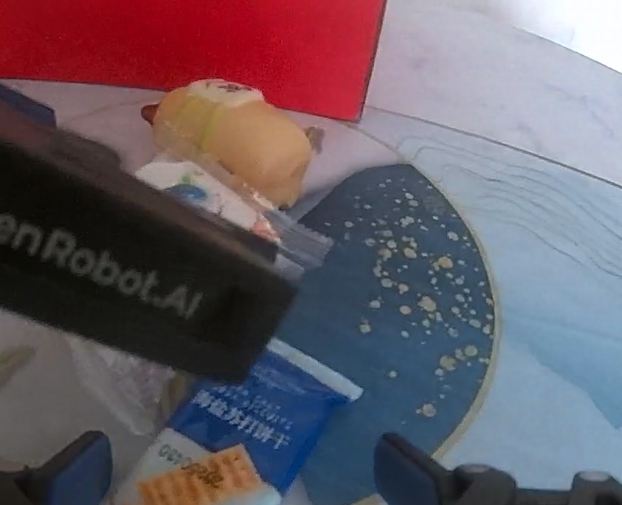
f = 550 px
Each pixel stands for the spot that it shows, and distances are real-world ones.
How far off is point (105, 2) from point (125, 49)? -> about 3.1 cm
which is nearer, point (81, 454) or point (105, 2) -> point (81, 454)
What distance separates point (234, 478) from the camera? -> about 13.9 cm
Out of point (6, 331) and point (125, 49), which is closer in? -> point (6, 331)
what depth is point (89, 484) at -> about 10.3 cm
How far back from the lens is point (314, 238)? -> about 20.5 cm
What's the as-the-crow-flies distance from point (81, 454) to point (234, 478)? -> about 5.0 cm
